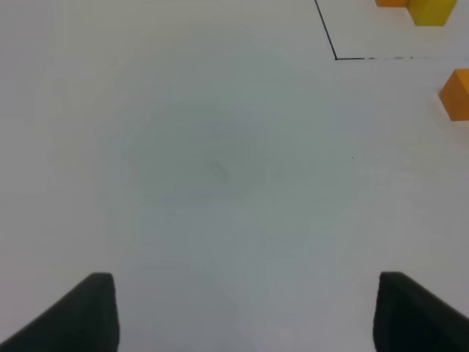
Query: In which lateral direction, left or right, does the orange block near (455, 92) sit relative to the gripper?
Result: I'm going with right.
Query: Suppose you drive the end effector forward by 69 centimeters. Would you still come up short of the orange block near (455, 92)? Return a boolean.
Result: False
